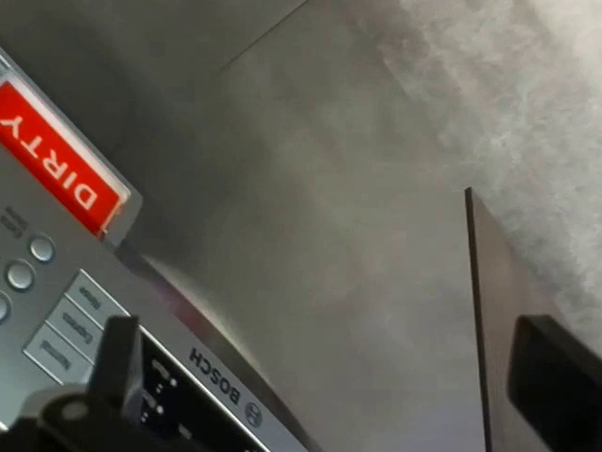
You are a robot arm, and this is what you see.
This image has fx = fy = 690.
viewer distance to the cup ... not found
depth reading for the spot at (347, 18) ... 33.6 in
